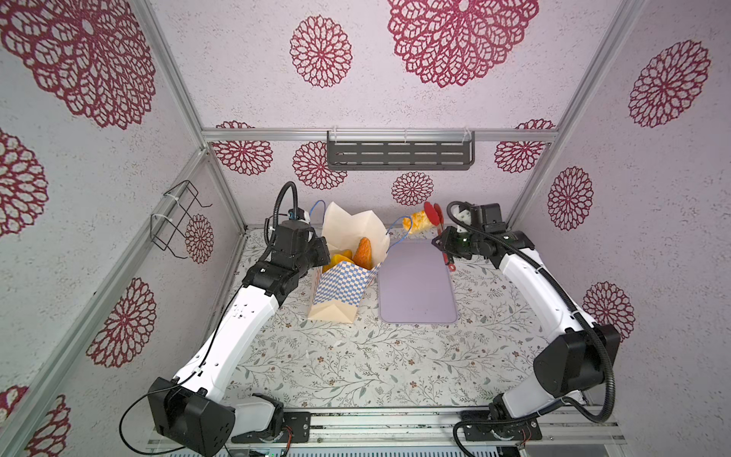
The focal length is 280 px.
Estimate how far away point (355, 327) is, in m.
0.940
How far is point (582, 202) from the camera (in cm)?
88.2
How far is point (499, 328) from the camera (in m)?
0.941
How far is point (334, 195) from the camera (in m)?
1.166
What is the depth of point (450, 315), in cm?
96.7
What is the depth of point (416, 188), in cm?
115.5
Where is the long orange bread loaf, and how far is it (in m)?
(363, 258), 0.934 m
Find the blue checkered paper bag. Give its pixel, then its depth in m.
(340, 290), 0.845 m
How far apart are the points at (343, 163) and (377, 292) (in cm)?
49.1
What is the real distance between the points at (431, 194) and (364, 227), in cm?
37.6
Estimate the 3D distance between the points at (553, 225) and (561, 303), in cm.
66.8
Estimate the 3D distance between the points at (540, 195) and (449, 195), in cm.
33.5
